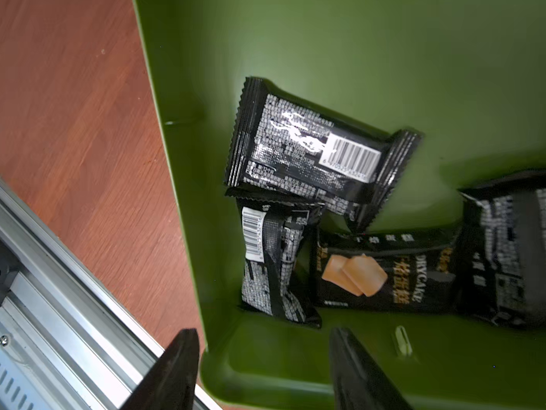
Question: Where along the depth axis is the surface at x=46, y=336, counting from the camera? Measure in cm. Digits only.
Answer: 25.4

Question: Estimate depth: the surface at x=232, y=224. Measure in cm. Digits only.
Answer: 15.4

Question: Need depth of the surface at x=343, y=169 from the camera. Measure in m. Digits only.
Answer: 0.130

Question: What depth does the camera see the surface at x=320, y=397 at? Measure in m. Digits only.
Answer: 0.114

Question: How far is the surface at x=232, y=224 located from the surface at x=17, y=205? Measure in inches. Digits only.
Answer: 10.7

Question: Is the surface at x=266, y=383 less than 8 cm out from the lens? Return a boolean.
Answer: False

